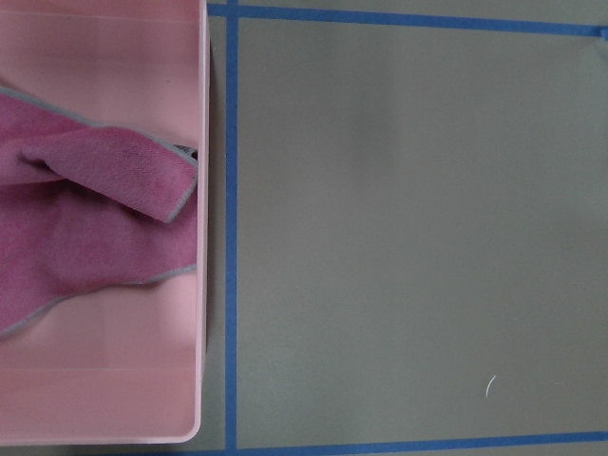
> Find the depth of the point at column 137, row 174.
35.5 centimeters.
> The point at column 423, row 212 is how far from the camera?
40.7 centimeters.
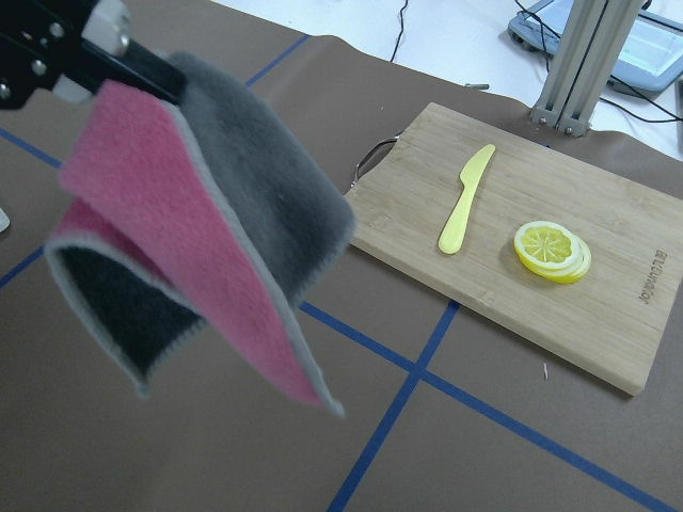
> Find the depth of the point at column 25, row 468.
38.9 centimeters.
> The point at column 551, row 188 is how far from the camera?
53.2 centimeters.
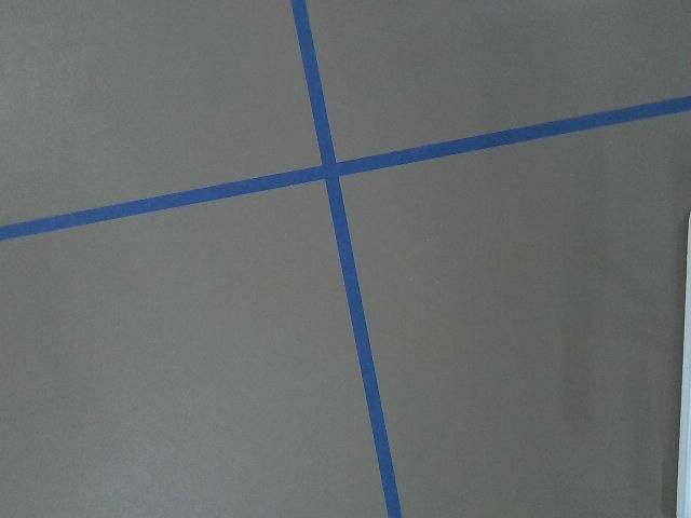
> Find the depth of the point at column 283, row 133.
34.8 centimeters.
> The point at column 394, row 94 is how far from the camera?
34.7 centimeters.
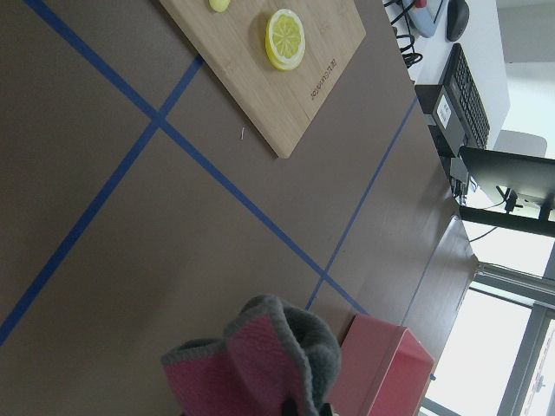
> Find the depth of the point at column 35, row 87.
31.3 centimeters.
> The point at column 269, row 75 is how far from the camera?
46.5 centimeters.
